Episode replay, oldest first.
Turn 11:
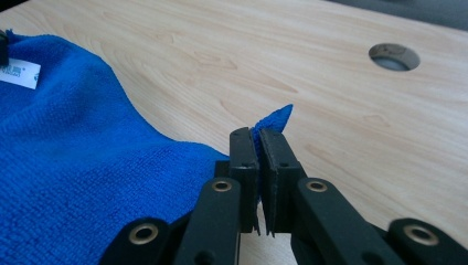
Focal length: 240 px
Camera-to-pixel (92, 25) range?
about 34.6 centimetres
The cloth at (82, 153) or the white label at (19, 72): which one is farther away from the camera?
the white label
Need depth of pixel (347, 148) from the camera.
about 19.2 centimetres
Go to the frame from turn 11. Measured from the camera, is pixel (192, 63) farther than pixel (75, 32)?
no
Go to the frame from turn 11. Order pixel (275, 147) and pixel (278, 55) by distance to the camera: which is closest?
pixel (275, 147)
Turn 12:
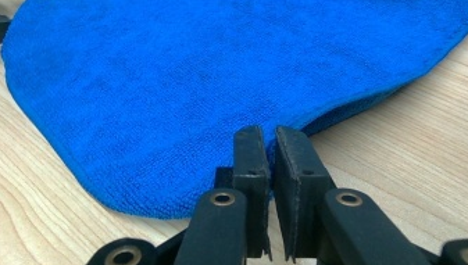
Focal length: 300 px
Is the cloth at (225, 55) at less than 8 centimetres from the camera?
no
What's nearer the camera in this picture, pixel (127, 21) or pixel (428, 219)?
pixel (428, 219)
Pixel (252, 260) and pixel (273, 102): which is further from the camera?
pixel (273, 102)
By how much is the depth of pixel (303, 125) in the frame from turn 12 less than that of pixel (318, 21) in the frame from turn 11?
18.2 centimetres
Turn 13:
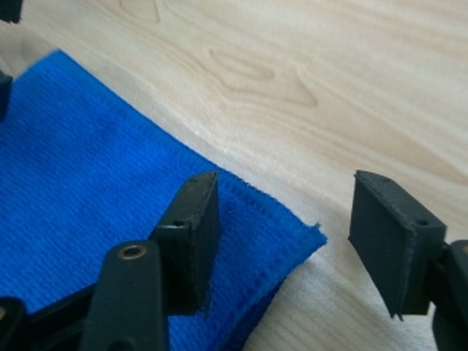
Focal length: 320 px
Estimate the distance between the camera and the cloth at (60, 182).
about 12.7 centimetres
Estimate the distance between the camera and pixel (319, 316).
about 10.8 centimetres
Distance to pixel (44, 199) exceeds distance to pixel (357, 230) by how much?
about 3.9 centimetres
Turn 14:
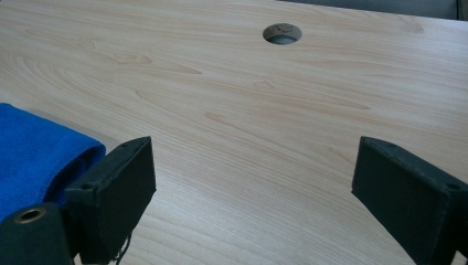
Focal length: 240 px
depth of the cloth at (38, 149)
about 19.1 centimetres
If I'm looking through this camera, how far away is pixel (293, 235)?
about 16.1 centimetres
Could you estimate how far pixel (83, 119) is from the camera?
about 24.6 centimetres
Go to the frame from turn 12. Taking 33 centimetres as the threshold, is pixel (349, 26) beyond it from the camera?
no
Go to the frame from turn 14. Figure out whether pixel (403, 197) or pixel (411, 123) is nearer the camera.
pixel (403, 197)
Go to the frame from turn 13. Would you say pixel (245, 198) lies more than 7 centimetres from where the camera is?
yes
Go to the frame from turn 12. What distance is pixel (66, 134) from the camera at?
about 17.1 centimetres
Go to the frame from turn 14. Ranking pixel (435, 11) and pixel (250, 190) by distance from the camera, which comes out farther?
pixel (435, 11)
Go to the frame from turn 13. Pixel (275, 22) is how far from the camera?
about 16.5 centimetres
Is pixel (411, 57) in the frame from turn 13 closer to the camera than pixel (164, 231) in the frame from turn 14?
yes
